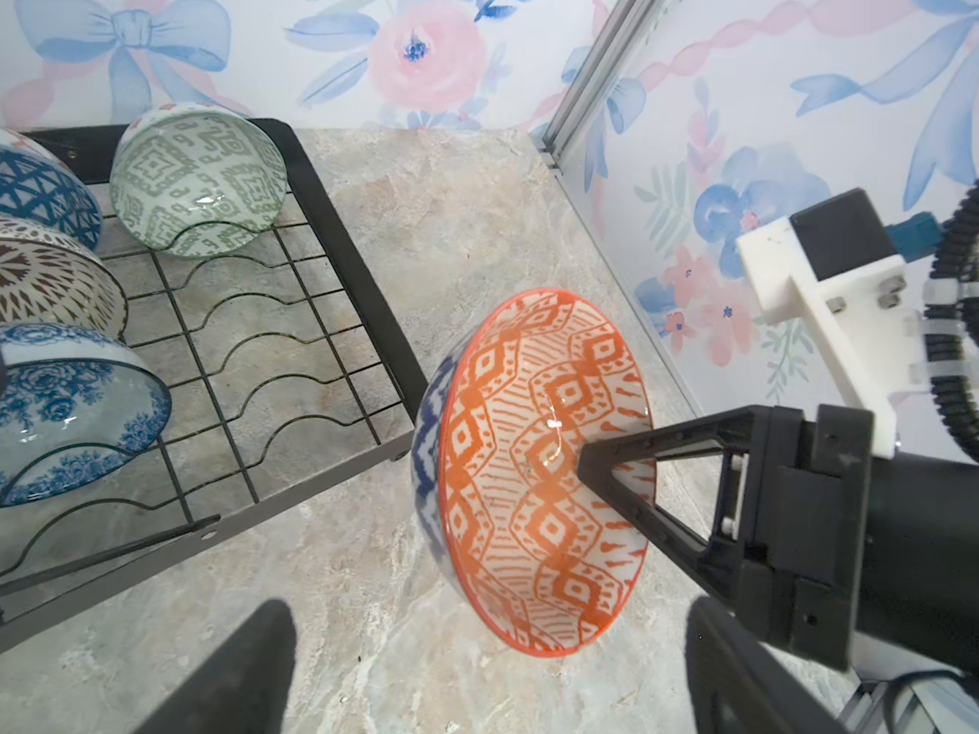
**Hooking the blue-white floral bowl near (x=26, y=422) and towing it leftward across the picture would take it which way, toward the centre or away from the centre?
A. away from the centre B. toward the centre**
A. away from the centre

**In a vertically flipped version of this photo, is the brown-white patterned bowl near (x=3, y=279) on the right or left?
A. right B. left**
B. left

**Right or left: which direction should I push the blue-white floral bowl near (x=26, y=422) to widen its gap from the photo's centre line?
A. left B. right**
A. left

